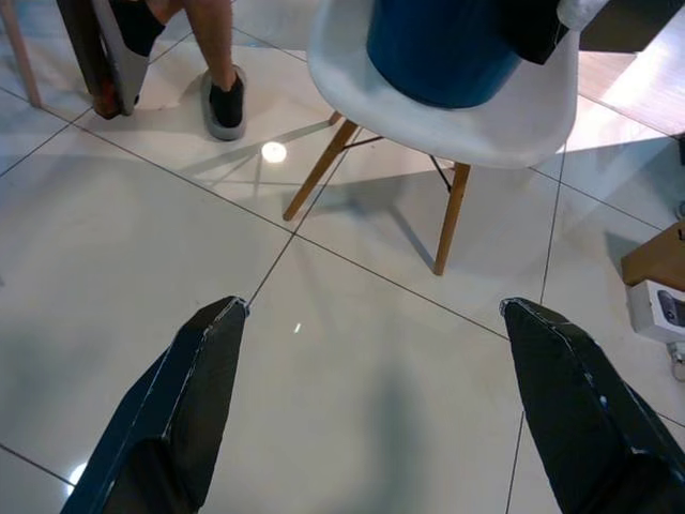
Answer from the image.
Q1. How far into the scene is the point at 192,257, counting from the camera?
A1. ~845 mm

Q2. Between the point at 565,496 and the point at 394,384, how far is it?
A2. ~765 mm

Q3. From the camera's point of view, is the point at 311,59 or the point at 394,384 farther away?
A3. The point at 394,384

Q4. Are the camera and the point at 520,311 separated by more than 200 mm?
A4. No

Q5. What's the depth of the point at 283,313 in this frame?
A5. ~830 mm

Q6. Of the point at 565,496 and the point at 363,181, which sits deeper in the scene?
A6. The point at 363,181

